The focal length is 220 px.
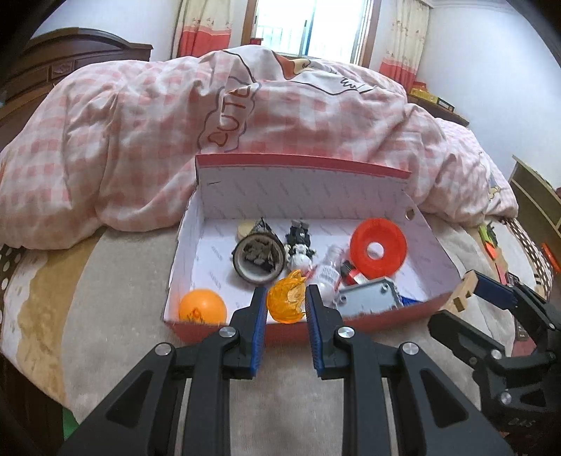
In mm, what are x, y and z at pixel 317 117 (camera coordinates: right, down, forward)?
(40, -144, 232)

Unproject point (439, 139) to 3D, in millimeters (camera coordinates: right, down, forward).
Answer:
(279, -172, 284)

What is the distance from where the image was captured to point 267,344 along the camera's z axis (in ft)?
0.53

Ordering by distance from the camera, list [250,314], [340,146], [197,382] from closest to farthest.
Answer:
[197,382]
[250,314]
[340,146]

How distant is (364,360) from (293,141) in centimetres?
23.4

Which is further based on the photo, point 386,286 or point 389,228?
point 389,228

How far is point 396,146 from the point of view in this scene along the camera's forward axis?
258mm

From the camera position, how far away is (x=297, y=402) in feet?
0.43

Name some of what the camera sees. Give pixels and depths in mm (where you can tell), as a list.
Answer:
- orange ball (202,305): 144 mm
- small clear bottle (327,275)
- red ring (378,248)
- red box (301,162): 227 mm
- grey block (368,298): 191 mm
- beige blanket (115,280): 178 mm

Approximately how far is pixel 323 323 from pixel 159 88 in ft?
0.93

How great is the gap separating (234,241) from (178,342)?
0.13m

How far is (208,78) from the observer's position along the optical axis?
0.20 m

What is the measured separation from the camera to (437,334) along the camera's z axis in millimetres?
92

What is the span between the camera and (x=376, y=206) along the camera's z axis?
0.940 feet

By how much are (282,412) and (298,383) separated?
29 mm

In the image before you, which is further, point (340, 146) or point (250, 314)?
point (340, 146)

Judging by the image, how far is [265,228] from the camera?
8.17 inches

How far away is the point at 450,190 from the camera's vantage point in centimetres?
28.2
